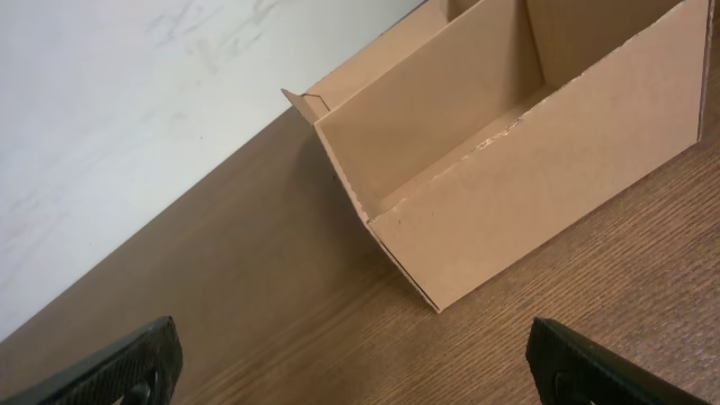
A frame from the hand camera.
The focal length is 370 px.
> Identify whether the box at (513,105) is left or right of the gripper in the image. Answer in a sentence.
I'm going with right.
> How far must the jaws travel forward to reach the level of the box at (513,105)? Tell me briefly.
The box at (513,105): 26.5 cm.
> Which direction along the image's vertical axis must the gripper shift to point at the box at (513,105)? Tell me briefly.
Direction: up.
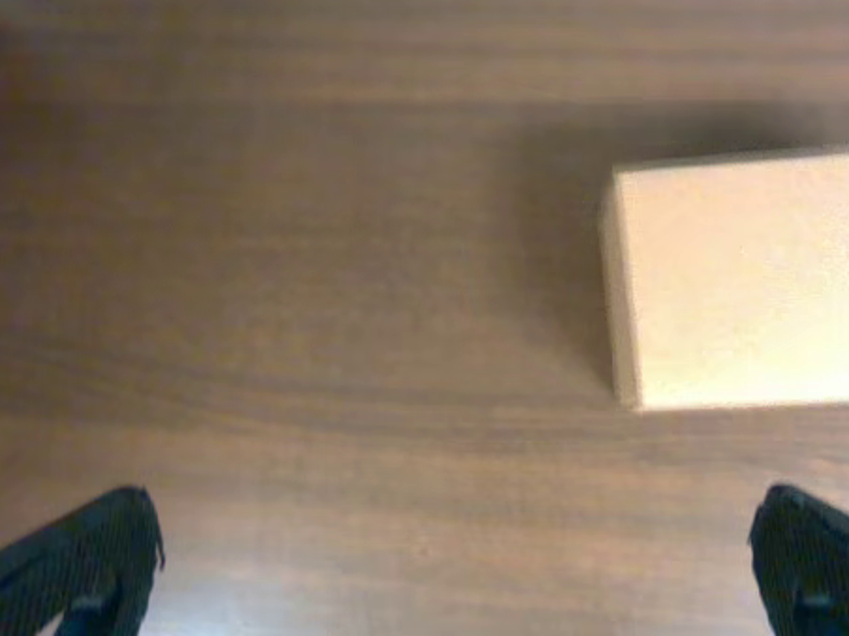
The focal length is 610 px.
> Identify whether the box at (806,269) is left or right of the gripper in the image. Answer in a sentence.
I'm going with right.
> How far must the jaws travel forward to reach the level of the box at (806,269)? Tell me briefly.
The box at (806,269): 23.1 cm.
